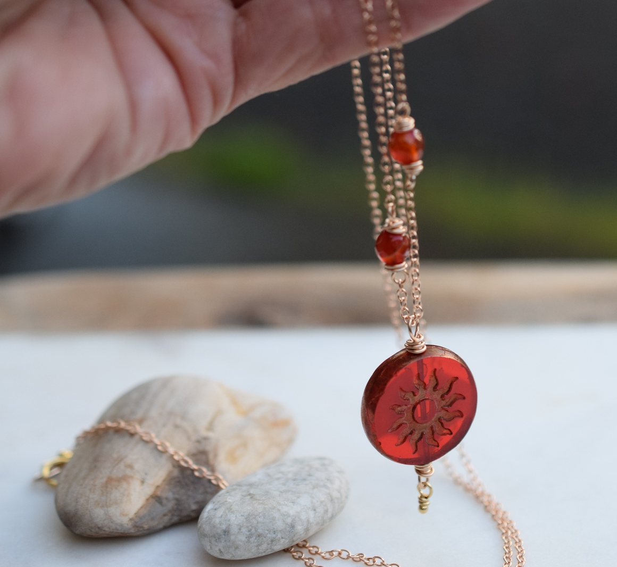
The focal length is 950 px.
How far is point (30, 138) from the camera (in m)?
0.169
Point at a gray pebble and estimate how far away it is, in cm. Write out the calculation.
Position in the image: (273, 508)
Edges: (200, 540), (346, 477)
Size in pixels = sqrt((346 - 200)^2 + (540 - 477)^2) = 159 px
Physical size ≈ 2.9 cm
Distance = focal length * physical size / size in pixels = 950 * 2.9 / 159 = 17.3 cm
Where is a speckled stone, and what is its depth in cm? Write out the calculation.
Position in the image: (150, 474)
Edges: (57, 509), (277, 403)
Size in pixels = sqrt((277 - 57)^2 + (509 - 403)^2) = 244 px
Physical size ≈ 4.8 cm
Distance = focal length * physical size / size in pixels = 950 * 4.8 / 244 = 18.7 cm
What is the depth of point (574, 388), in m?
0.228
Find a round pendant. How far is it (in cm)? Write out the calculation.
Position in the image: (419, 405)
Edges: (378, 450), (461, 358)
Size in pixels = sqrt((461 - 378)^2 + (450 - 358)^2) = 124 px
Physical size ≈ 2.2 cm
Distance = focal length * physical size / size in pixels = 950 * 2.2 / 124 = 16.9 cm
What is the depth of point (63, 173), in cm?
17.7
